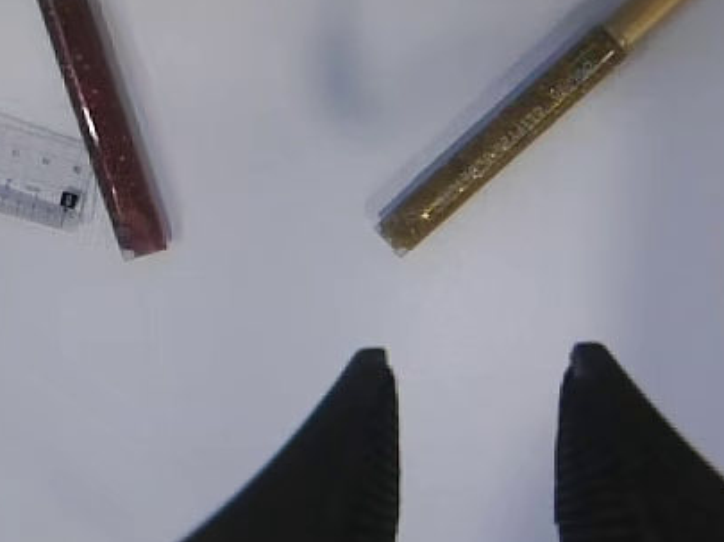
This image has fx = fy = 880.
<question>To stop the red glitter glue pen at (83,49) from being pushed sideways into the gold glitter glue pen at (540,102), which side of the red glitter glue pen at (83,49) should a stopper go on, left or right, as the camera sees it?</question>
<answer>right</answer>
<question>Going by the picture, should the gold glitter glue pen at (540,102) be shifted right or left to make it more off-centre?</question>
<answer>right</answer>
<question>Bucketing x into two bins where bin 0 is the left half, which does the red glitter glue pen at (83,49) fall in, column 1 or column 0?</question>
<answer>column 0</answer>
